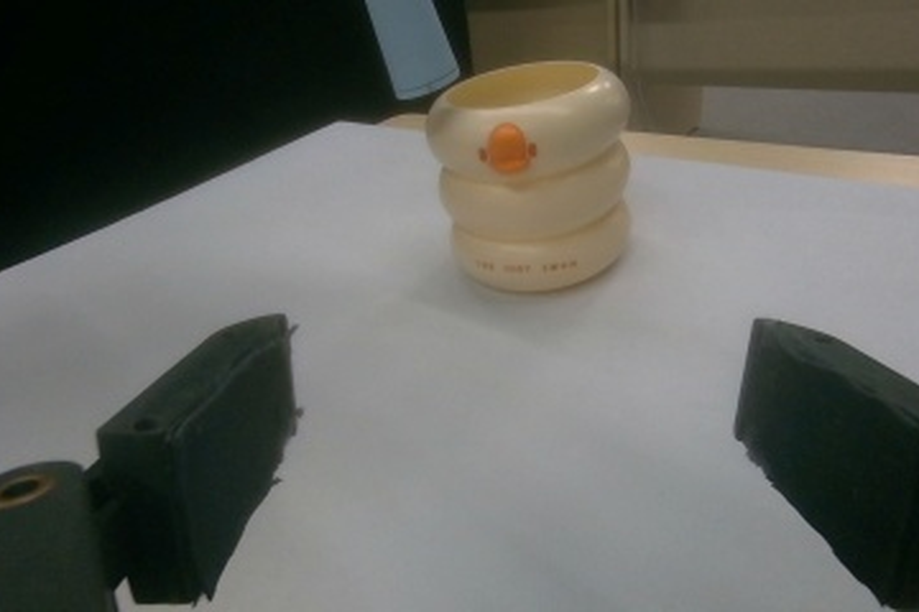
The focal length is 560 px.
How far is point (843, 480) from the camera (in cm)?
7.6
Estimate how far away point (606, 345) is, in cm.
25.9
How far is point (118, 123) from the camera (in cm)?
57.7
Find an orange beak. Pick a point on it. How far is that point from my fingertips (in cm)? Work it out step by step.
Where the fingertips would meet: pixel (507, 338), depth: about 11.2 cm
Orange beak: pixel (506, 154), depth: about 24.7 cm
Ahead = object depth - fingertip depth = 24.7 - 11.2 = 13.5 cm
Right of the fingertips: about 1.0 cm
Down from the fingertips: about -7.4 cm
Straight-line distance = sqrt(ahead^2 + right^2 + down^2) = sqrt(13.5^2 + 1.0^2 + (-7.4)^2) = 15.4 cm
